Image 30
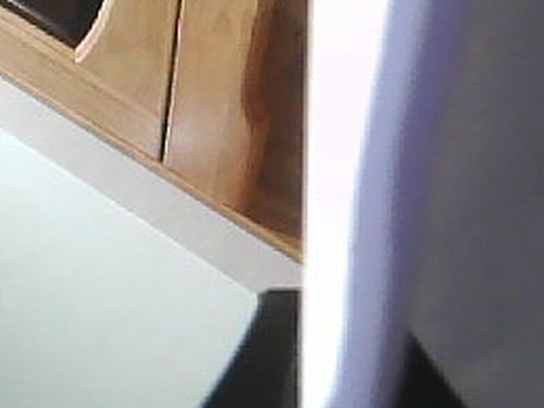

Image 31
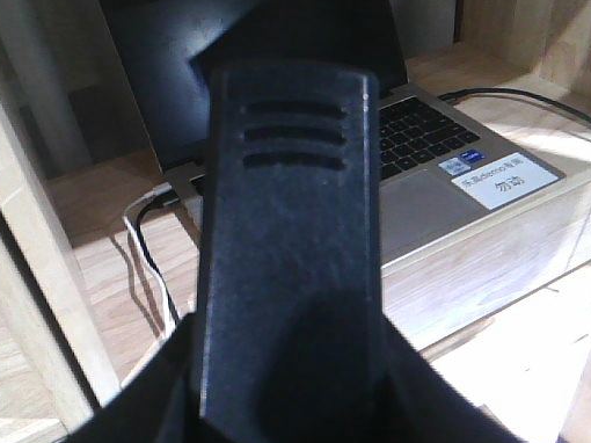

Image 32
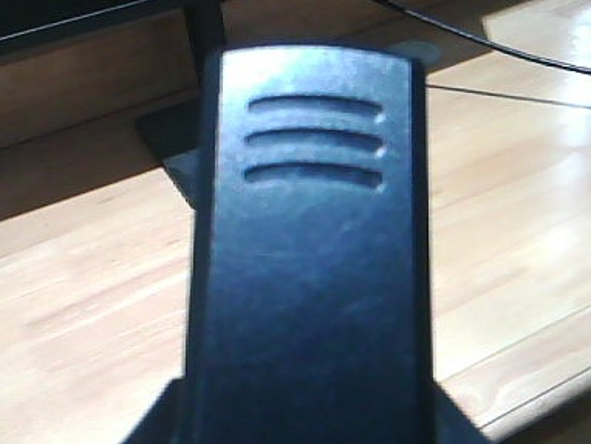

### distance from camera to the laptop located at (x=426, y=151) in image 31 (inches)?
The laptop located at (x=426, y=151) in image 31 appears at a camera distance of 22.6 inches.

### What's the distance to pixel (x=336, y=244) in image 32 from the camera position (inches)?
The camera is separated from pixel (x=336, y=244) in image 32 by 4.0 inches.

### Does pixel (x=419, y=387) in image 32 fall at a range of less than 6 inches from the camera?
Yes.

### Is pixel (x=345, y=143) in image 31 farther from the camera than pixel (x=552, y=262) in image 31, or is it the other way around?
Of pixel (x=345, y=143) in image 31 and pixel (x=552, y=262) in image 31, the one farther from the camera is pixel (x=552, y=262) in image 31.

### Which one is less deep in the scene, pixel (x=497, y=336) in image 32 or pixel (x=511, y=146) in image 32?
Of the two, pixel (x=497, y=336) in image 32 and pixel (x=511, y=146) in image 32, the one nearest the camera is pixel (x=497, y=336) in image 32.

